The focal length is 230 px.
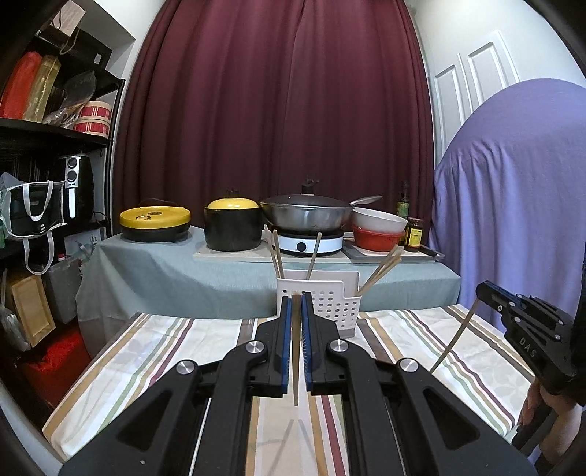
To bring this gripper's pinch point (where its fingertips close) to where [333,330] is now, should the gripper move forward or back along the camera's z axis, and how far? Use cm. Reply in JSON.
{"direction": "back", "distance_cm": 3.4}

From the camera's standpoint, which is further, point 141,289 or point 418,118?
point 418,118

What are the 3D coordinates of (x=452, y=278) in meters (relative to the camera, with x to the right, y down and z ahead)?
(0.561, 0.116, 0.659)

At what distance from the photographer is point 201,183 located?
1057mm

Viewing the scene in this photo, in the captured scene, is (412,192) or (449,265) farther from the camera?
(412,192)

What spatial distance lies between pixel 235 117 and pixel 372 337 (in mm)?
1107

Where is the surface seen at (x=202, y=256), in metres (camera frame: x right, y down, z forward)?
(-0.301, 0.031, 0.683)

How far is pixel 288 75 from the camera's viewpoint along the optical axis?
0.90 meters

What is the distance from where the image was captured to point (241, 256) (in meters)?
0.71

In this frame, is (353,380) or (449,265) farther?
(449,265)

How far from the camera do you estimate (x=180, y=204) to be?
1.04 meters

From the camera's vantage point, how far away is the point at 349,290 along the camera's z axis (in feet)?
1.63

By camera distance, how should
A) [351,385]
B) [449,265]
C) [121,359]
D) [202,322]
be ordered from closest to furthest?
[351,385] → [121,359] → [202,322] → [449,265]

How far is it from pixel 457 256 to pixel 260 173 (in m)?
1.01

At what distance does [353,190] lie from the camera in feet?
3.69

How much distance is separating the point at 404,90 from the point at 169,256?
1331mm

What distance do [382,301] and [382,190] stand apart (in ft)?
2.33

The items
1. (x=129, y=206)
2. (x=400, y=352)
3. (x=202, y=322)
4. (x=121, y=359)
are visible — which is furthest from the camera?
(x=129, y=206)

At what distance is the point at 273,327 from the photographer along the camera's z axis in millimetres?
98

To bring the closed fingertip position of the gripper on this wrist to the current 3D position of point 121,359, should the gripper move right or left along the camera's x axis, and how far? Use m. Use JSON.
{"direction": "left", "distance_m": 0.354}

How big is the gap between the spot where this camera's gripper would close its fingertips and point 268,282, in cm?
50.5

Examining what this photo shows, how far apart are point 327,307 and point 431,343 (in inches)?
11.02

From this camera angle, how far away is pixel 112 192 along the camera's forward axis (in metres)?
0.86

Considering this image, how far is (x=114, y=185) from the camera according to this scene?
0.87 metres

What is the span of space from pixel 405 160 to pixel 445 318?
82.7cm

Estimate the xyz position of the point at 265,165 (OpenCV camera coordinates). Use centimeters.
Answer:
(-15.3, -41.5, 109.0)

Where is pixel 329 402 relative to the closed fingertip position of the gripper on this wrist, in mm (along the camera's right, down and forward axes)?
(54, 216, 163)
